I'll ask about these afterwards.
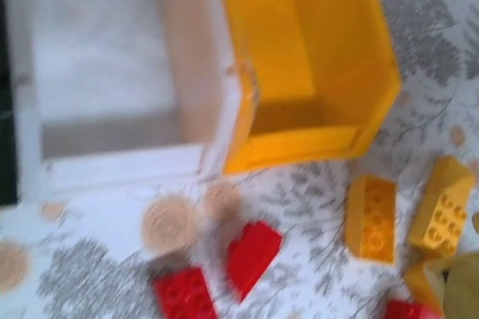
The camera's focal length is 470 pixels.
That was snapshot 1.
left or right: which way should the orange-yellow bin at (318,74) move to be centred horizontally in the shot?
Left.
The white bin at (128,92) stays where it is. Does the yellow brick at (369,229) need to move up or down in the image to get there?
Up.
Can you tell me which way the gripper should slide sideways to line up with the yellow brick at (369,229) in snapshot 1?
Right.
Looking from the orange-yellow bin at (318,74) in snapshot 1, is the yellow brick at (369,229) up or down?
Down.
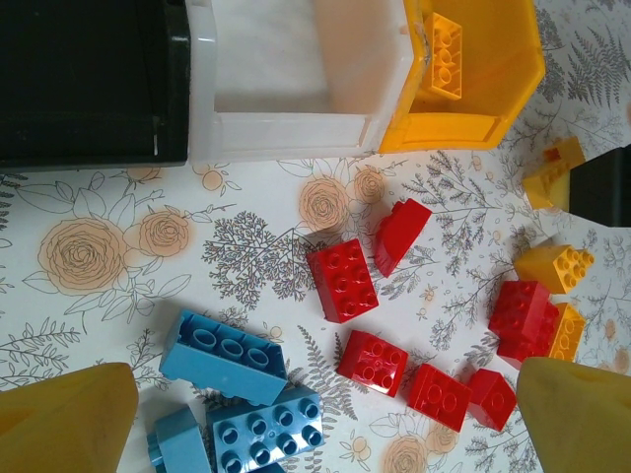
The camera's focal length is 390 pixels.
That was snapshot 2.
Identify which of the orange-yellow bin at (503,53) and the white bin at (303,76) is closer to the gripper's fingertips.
The white bin.
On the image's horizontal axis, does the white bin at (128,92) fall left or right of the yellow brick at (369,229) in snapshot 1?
Left.
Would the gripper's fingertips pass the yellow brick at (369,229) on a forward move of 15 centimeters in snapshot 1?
No.
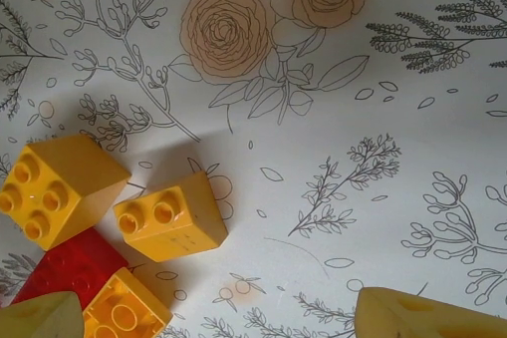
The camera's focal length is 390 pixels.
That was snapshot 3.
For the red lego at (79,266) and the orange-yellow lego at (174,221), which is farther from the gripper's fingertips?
The red lego.
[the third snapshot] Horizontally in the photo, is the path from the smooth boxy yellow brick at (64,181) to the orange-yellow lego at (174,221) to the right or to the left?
Right.
